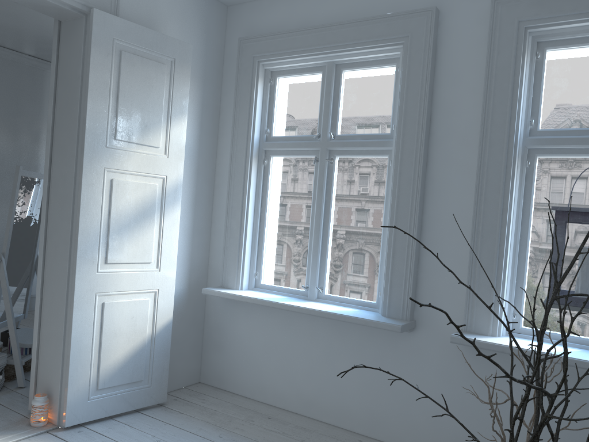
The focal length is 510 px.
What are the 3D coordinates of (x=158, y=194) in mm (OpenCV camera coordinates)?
(-851, -222, 3190)

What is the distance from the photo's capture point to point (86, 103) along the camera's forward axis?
9.21ft

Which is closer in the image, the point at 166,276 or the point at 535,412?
the point at 535,412

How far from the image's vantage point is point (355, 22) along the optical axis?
3.13 m

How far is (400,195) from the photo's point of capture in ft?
9.70

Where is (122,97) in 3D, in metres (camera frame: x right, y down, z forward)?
(-1.00, -0.77, 2.96)

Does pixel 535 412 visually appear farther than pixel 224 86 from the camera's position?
No

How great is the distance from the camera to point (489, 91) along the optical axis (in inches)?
106

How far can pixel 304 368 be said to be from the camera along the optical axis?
3353 millimetres

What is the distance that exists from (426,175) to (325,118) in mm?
801

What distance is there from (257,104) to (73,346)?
196cm

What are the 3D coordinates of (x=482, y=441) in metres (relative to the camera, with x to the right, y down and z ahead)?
(1.01, 1.14, 2.74)

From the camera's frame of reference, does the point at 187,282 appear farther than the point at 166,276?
Yes

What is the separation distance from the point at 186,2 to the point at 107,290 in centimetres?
198

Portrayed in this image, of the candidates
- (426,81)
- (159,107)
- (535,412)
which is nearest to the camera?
(535,412)

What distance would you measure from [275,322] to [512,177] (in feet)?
5.77

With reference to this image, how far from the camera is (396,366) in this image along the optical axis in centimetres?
301

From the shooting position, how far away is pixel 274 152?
3588mm

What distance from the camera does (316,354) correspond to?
10.8 feet

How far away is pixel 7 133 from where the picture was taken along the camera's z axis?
547 centimetres

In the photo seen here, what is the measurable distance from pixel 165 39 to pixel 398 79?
4.73ft

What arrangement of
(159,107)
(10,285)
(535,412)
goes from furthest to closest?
(10,285)
(159,107)
(535,412)

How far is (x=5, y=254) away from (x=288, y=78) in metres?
2.27
